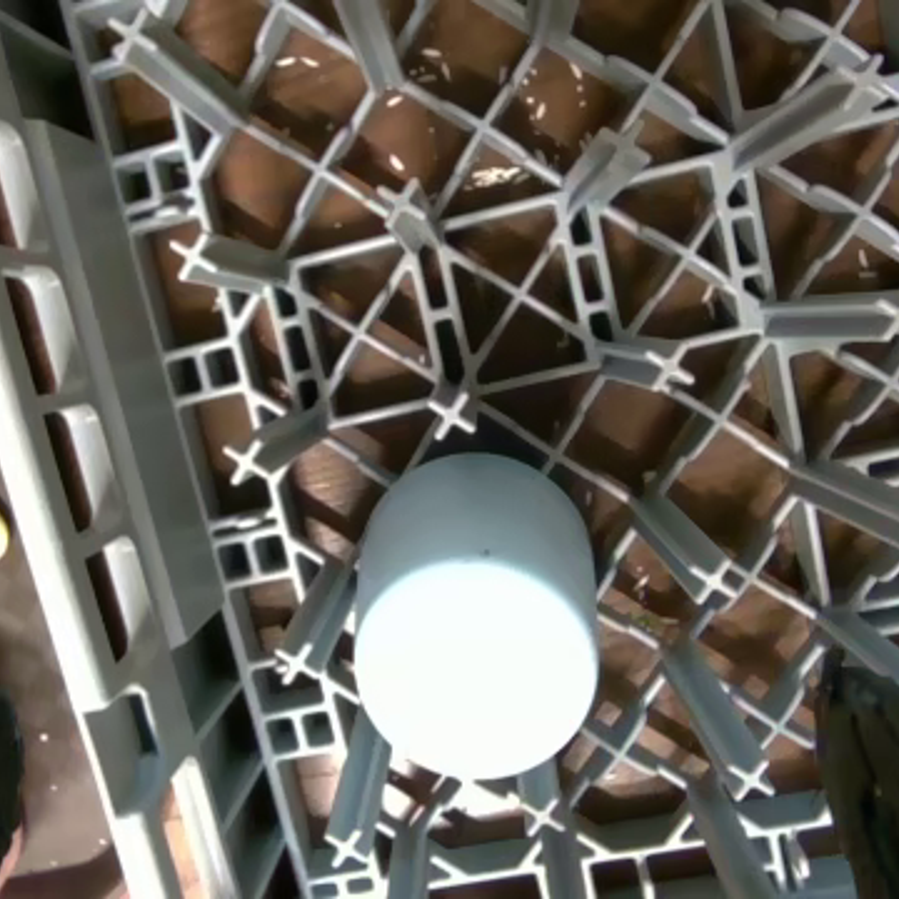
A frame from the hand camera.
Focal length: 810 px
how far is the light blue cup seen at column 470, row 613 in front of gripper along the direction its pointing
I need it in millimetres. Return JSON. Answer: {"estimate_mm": 81}
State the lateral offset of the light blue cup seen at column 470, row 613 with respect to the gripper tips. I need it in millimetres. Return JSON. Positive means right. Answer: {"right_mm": 15}
